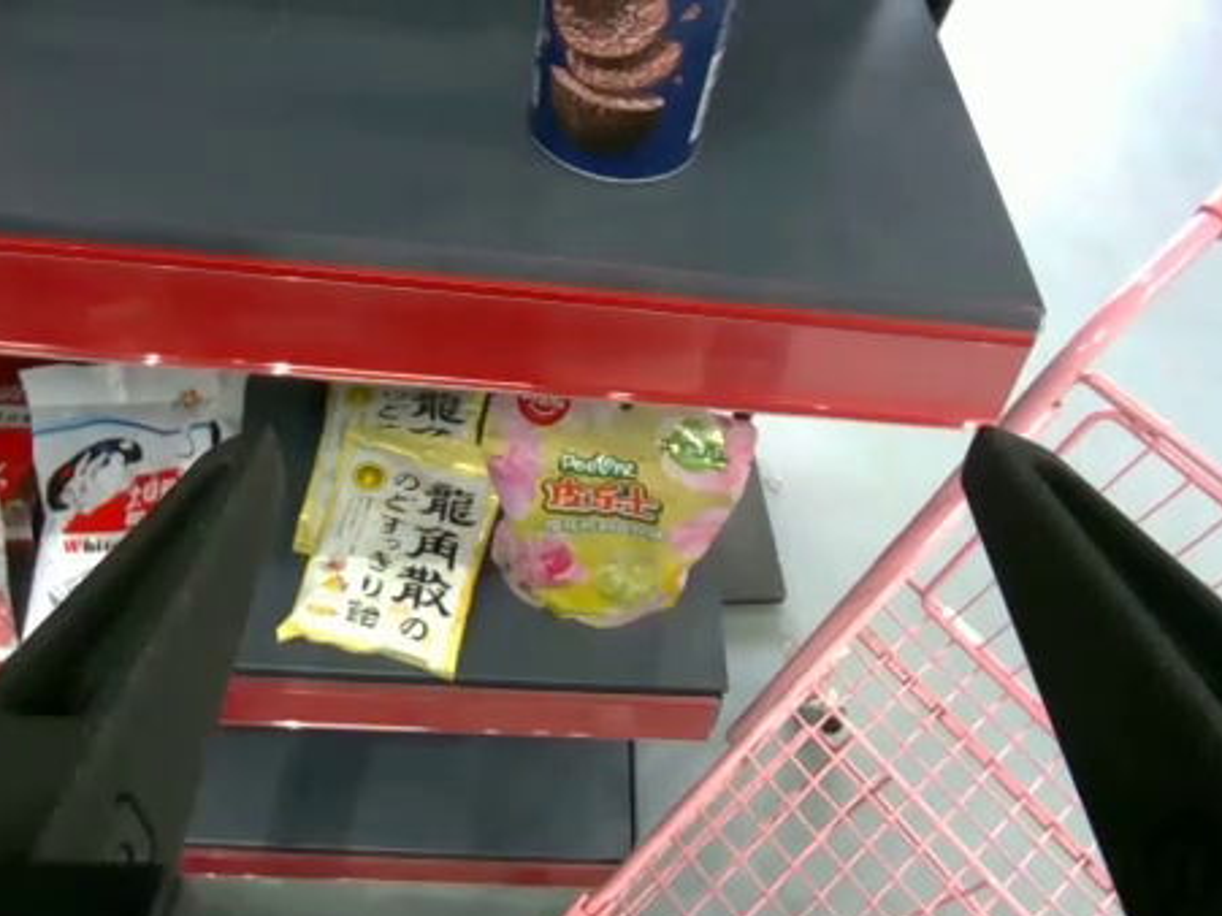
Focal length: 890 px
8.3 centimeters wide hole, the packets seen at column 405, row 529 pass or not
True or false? False.
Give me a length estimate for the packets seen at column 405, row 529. 17.1 centimeters.
